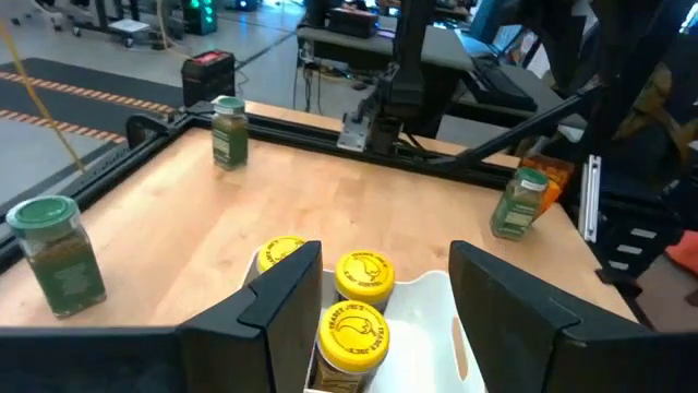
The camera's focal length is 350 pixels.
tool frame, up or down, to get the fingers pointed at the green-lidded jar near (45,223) It's down.
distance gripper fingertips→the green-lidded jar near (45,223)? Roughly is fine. I'd put it at 30 centimetres.
